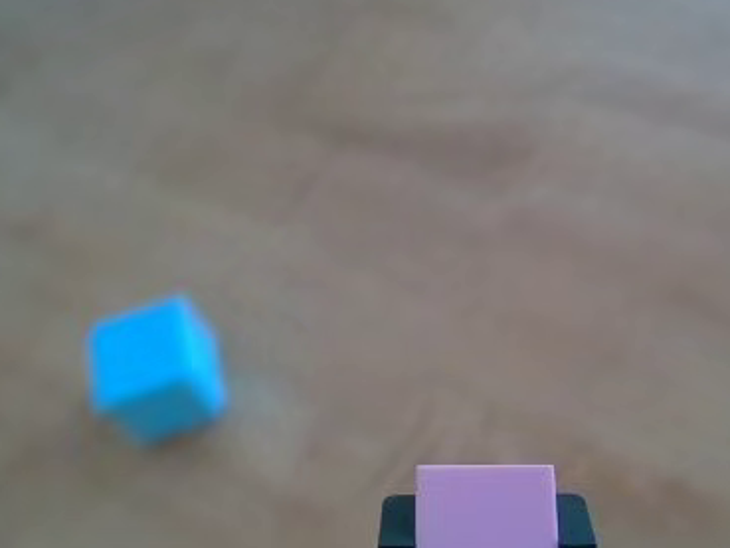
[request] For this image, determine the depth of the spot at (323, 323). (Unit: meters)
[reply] 0.273 meters
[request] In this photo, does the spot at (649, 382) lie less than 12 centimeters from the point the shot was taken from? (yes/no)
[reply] no
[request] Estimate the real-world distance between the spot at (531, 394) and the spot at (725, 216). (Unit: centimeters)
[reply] 9.6 centimeters
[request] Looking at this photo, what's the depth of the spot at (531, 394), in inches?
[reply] 9.5 inches
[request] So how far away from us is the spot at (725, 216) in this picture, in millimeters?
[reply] 263 millimeters
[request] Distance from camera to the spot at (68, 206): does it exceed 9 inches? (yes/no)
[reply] yes
